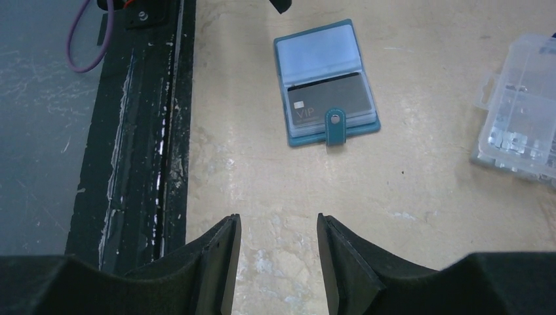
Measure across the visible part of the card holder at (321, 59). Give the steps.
Real size ≈ 10.1 cm
Edges: (282, 98), (365, 75)
Size in pixels = sqrt((365 - 282)^2 + (98 - 75)^2) = 86 px
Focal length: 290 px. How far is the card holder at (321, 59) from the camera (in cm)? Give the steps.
Distance = focal length * real size / size in pixels = 290 * 10.1 / 86 = 34.1 cm
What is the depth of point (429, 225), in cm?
27.5
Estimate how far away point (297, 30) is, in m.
0.389
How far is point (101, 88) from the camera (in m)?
0.410
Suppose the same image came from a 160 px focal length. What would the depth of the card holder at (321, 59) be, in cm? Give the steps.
Distance = focal length * real size / size in pixels = 160 * 10.1 / 86 = 18.8 cm
